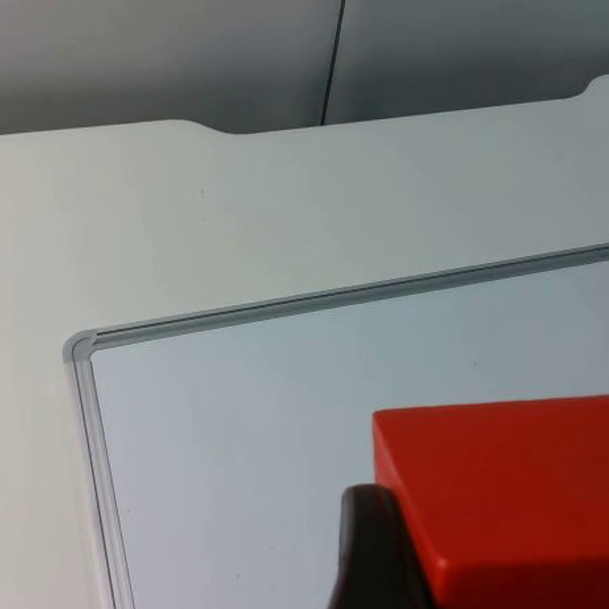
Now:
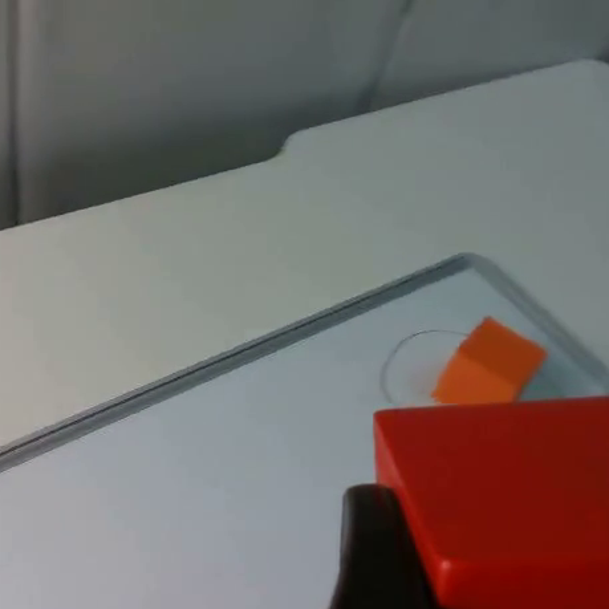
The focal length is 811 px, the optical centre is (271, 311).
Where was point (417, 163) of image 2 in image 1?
out of view
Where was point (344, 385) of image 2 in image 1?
out of view
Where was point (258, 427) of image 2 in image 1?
[517, 335]
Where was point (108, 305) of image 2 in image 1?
[394, 205]
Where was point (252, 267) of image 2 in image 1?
[536, 194]
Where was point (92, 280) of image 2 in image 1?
[383, 182]
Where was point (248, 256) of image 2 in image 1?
[533, 184]
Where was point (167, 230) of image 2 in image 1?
[458, 149]
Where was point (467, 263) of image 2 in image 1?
out of view
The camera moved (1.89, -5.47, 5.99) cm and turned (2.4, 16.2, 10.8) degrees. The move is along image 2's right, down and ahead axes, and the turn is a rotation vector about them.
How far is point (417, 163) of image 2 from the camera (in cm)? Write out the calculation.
Match in image 1: out of view, so can't triangulate
Depth ≈ 83.5 cm
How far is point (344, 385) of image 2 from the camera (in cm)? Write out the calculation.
Match in image 1: out of view, so can't triangulate
Depth ≈ 59.7 cm
